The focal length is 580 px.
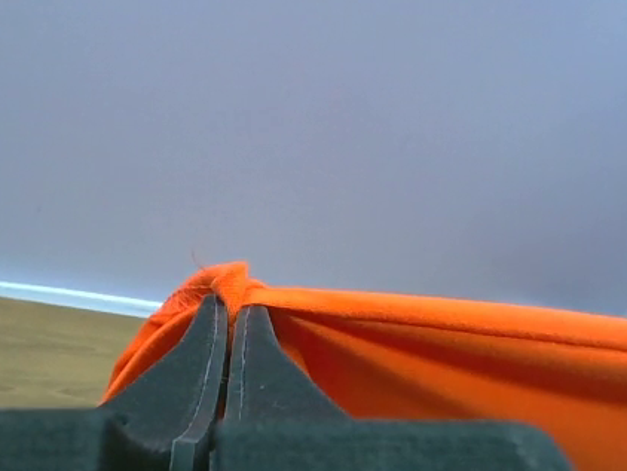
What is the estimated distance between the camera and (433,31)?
2.276 feet

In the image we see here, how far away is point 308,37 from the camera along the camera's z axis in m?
0.669

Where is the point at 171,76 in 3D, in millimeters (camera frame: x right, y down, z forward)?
(-165, -185, 663)

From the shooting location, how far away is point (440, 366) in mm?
158

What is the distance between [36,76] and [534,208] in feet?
2.304

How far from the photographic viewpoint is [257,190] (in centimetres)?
77.9

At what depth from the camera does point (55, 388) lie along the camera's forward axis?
673mm

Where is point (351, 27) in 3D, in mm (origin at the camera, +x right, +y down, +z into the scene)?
(42, -238, 672)

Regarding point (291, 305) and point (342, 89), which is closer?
point (291, 305)

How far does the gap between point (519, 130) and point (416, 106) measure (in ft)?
0.507

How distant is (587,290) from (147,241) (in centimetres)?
73.1

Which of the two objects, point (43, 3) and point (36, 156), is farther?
point (36, 156)

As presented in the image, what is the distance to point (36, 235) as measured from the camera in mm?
751

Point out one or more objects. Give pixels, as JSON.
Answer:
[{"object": "pinched cloth", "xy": [228, 281]}]

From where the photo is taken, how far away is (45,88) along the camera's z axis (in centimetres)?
64.0

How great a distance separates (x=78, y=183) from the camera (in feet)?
2.359

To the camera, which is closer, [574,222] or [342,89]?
[342,89]

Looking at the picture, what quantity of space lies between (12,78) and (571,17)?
2.152ft
